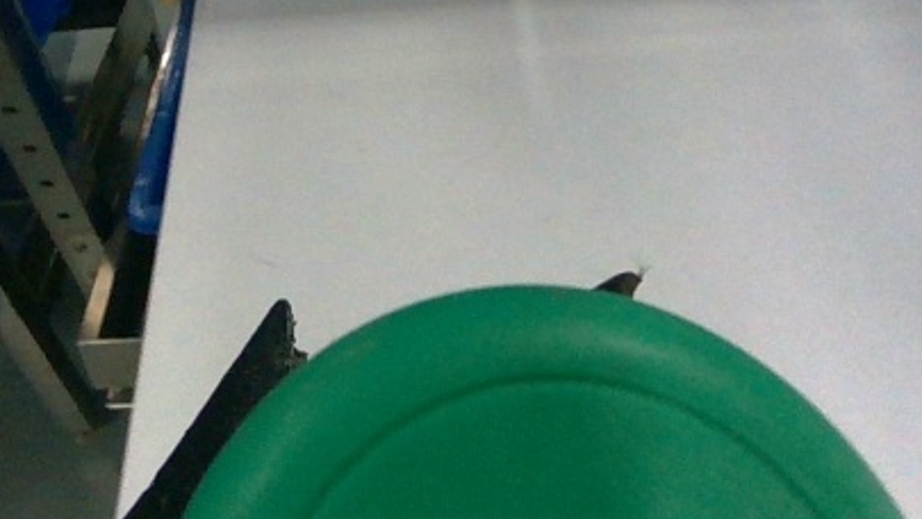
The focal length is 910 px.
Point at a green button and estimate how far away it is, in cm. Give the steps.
Location: (545, 506)
Edges: (210, 468), (868, 468)
Span in pixels = 868 - 210 = 658 px
Physical span ≈ 5.7 cm
Depth = focal length × physical span / span in pixels = 910 × 5.7 / 658 = 7.9 cm
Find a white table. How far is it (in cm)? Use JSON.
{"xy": [634, 108], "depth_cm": 47.8}
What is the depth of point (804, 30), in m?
0.51
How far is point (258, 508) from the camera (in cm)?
7.4
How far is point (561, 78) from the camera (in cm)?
49.6
